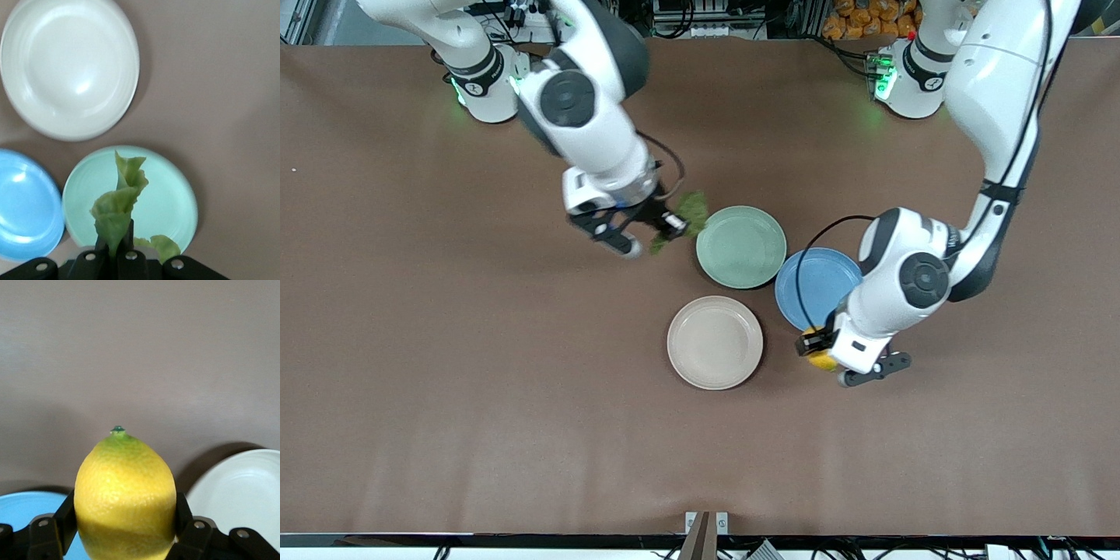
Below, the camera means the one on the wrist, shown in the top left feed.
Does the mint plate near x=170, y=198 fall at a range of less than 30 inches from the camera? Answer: yes
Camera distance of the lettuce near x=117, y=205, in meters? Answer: approx. 0.160 meters
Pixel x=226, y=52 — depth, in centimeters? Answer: approx. 33.6 centimeters
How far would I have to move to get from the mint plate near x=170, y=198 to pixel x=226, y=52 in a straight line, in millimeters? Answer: approx. 203 millimeters
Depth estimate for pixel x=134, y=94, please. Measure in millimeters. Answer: approx. 372 millimeters
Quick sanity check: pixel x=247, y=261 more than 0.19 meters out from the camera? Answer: yes
